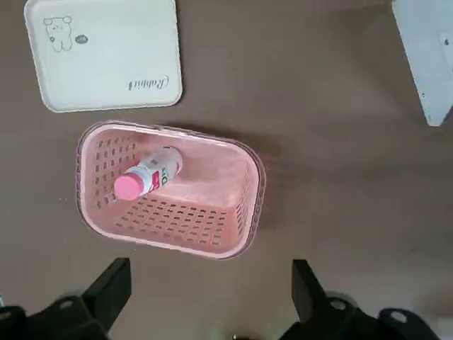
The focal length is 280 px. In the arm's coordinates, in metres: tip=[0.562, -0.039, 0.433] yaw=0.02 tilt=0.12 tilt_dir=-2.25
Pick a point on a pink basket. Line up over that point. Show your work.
Pink basket: at (205, 212)
Spot straight below the gripper: (243, 152)
Gap right in the picture: about -0.079 m
Gap up in the picture: about -0.124 m
Picture right, in the arm's axes = (cos(yaw), sin(yaw)) = (cos(0.02), sin(0.02)) = (1.000, 0.020)
Picture up, in the arm's axes = (-sin(yaw), cos(yaw)) = (-0.020, 1.000)
Move = gap right * picture right + gap up * picture up = -0.079 * (1.000, 0.020) + (-0.124) * (-0.020, 1.000) = (-0.077, -0.126) m
Target = tip + move = (0.562, -0.039) + (-0.077, -0.126) = (0.485, -0.165) m
Length of the move = sqrt((-0.077)^2 + (-0.126)^2) = 0.148 m
Lined up already (within 0.02 m)? 0.148 >= 0.02, so no
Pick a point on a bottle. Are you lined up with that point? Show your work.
Bottle: at (158, 168)
Spot straight below the gripper: (243, 152)
Gap right in the picture: about -0.135 m
Gap up in the picture: about -0.006 m
Picture right, in the arm's axes = (cos(yaw), sin(yaw)) = (cos(0.02), sin(0.02)) = (1.000, 0.020)
Picture up, in the arm's axes = (-sin(yaw), cos(yaw)) = (-0.020, 1.000)
Move = gap right * picture right + gap up * picture up = -0.135 * (1.000, 0.020) + (-0.006) * (-0.020, 1.000) = (-0.135, -0.009) m
Target = tip + move = (0.562, -0.039) + (-0.135, -0.009) = (0.427, -0.048) m
Length of the move = sqrt((-0.135)^2 + (-0.009)^2) = 0.135 m
Lined up (within 0.02 m)? 0.135 >= 0.02, so no
